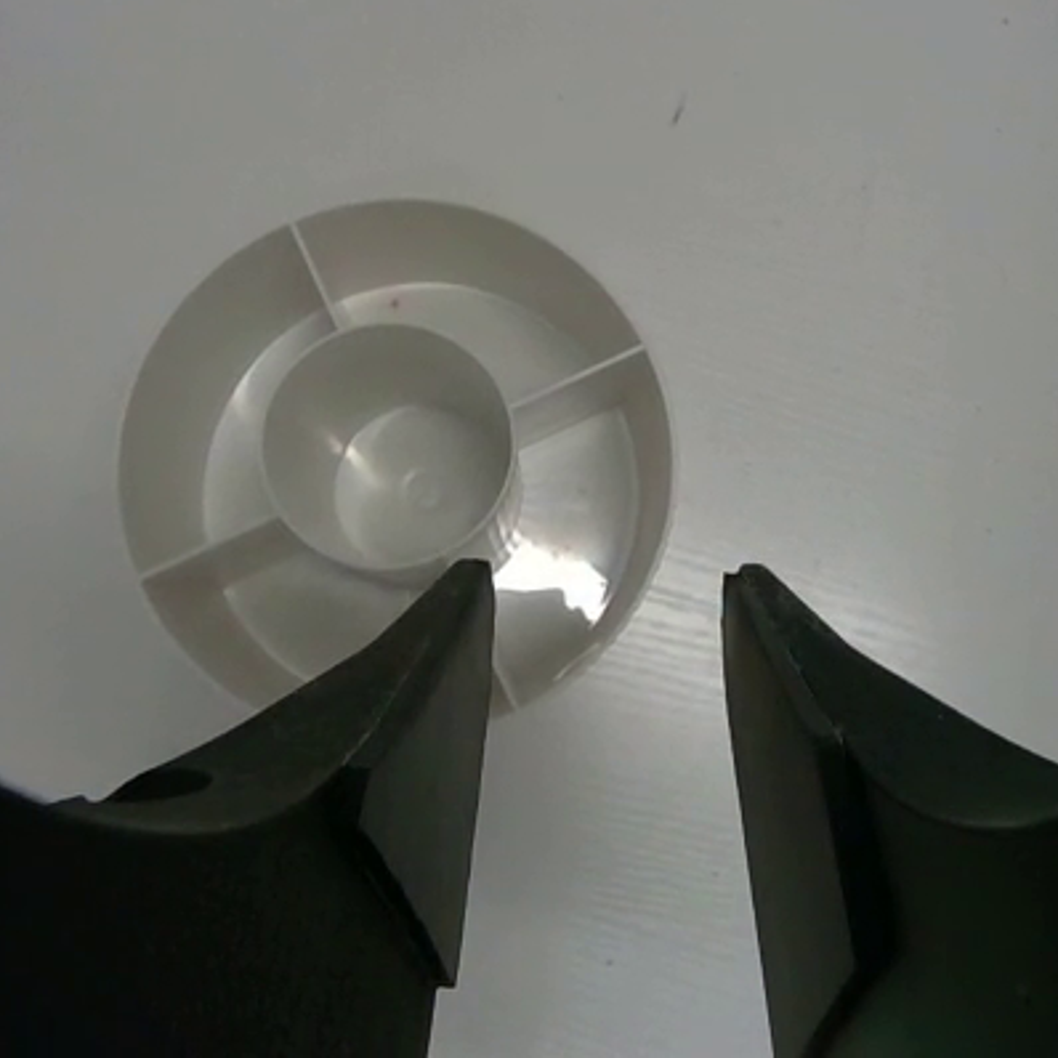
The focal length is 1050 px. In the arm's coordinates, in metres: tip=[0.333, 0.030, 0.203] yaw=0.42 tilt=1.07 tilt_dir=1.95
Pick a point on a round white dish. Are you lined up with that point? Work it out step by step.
Round white dish: pixel (195, 394)
Spot straight below the gripper: (566, 627)
Error right in the image ≈ -0.108 m
Error up in the image ≈ 0.063 m
Image right, in the arm's axes = (cos(yaw), sin(yaw)) = (cos(0.42), sin(0.42)) = (0.913, 0.408)
Image up, in the arm's axes = (-sin(yaw), cos(yaw)) = (-0.408, 0.913)
Move = error right × image right + error up × image up = -0.108 × (0.913, 0.408) + 0.063 × (-0.408, 0.913) = (-0.124, 0.013) m
New position = tip + move = (0.333, 0.030) + (-0.124, 0.013) = (0.209, 0.043) m
Distance to move = √((-0.124)² + 0.013²) = 0.125 m
Lined up (within 0.02 m)? 0.125 ≥ 0.02, so no
